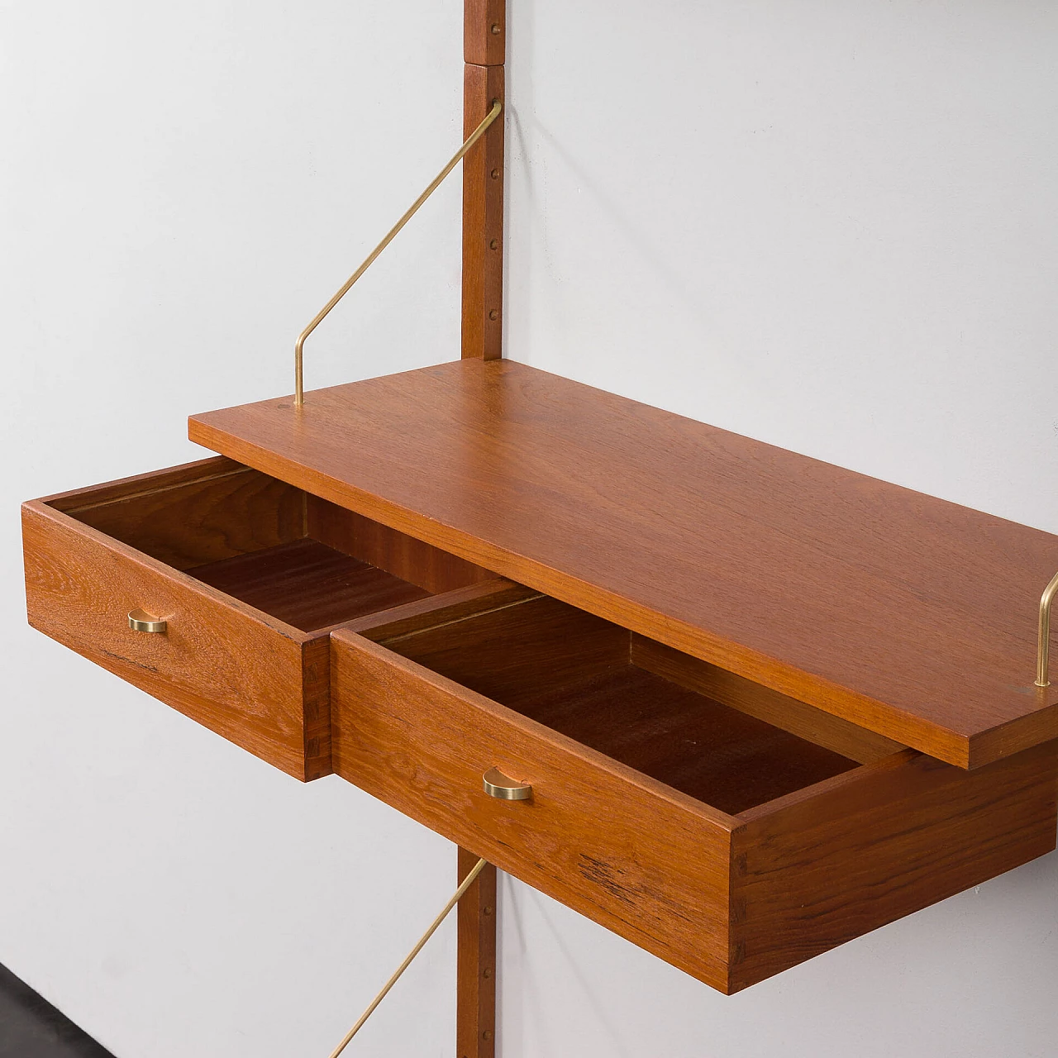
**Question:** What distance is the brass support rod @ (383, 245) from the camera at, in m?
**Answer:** 2.366 m, roughly.

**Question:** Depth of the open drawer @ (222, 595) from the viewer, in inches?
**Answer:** Close to 82.5 in.

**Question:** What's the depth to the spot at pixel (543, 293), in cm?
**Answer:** About 243.9 cm from the camera.

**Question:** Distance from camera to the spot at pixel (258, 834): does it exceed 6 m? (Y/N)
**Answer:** N

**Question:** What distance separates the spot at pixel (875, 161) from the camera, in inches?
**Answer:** 83.3 in.

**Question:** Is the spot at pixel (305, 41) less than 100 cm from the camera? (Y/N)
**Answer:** N

